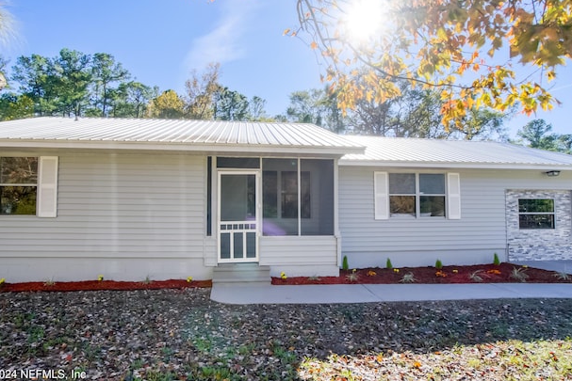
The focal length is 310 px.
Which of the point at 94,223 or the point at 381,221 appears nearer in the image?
the point at 94,223

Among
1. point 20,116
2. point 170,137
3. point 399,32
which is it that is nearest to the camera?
point 399,32

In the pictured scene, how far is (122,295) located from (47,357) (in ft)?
7.53

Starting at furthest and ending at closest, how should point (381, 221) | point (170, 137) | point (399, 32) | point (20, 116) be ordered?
point (20, 116) → point (381, 221) → point (170, 137) → point (399, 32)

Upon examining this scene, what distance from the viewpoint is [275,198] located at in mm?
8397

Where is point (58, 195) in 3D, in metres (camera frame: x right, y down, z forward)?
(-4.81, 0.10, 6.49)

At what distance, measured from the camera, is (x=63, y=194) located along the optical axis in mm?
6494

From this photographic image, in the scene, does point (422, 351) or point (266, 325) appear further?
point (266, 325)

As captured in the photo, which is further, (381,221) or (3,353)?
(381,221)

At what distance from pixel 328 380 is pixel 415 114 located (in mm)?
26647

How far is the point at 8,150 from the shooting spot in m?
6.30

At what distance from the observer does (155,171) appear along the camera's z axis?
6.68m

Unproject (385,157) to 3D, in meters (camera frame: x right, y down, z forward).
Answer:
(2.59, -0.85, 7.98)

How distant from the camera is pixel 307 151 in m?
6.40

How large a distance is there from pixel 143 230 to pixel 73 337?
2.88 meters

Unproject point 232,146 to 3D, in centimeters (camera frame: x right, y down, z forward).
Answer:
(-107, -88, 611)

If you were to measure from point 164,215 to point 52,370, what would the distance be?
12.2 feet

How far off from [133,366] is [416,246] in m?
7.01

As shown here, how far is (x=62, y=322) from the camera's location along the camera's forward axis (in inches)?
173

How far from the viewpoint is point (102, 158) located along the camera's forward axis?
6.60 metres

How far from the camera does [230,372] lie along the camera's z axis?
126 inches

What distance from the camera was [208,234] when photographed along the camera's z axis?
265 inches

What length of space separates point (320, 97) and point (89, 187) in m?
25.6
